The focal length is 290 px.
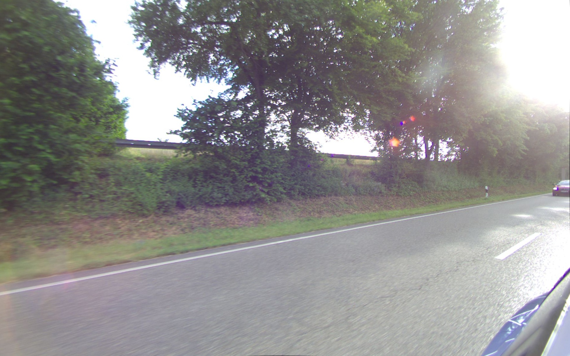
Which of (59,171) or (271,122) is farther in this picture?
(271,122)

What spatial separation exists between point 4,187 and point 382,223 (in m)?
9.98

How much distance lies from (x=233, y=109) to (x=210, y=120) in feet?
3.51

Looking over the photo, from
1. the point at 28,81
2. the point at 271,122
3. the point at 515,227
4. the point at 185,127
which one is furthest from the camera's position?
the point at 271,122

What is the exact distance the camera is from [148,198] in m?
8.86

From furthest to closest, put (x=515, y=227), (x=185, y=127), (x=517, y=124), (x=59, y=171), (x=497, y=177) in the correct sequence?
(x=497, y=177) → (x=517, y=124) → (x=185, y=127) → (x=515, y=227) → (x=59, y=171)

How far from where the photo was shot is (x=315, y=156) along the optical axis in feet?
50.6

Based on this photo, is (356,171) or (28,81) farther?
(356,171)

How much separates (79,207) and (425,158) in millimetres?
23587

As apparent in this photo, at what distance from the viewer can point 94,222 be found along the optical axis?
799cm

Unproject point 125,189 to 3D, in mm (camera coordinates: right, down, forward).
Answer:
(-4937, 463, 9338)

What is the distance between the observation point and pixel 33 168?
701 centimetres

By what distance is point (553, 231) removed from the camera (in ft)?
26.6

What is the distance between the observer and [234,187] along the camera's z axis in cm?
1130

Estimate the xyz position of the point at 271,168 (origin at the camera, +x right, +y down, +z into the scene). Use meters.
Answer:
(-0.40, -0.25, 12.52)

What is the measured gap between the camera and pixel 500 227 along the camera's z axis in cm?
878

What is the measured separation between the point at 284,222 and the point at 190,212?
3222mm

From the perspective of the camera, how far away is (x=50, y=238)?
23.0ft

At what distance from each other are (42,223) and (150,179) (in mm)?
3144

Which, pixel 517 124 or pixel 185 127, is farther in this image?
pixel 517 124

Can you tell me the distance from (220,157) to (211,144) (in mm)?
575

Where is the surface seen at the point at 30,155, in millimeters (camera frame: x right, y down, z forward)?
(-6220, -446, 7305)

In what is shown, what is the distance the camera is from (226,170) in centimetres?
1165
